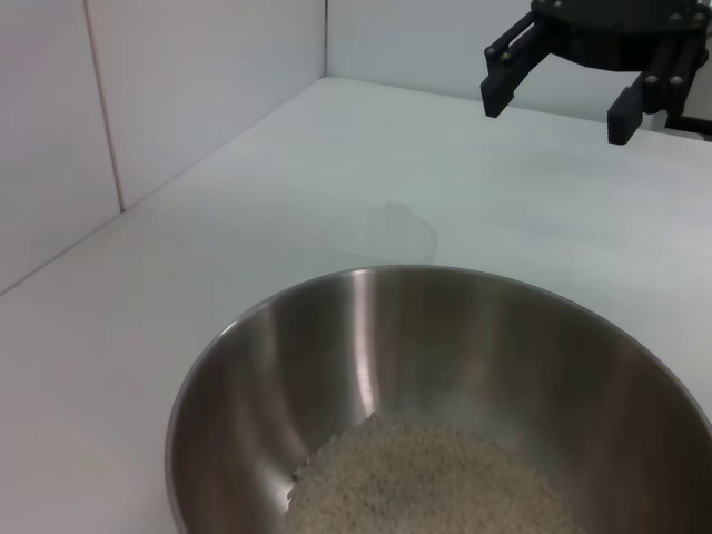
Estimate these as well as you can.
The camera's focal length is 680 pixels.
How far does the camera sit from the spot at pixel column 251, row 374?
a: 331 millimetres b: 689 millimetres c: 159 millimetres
a
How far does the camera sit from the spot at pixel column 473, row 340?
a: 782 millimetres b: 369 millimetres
b
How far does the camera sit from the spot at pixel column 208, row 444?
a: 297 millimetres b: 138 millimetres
a
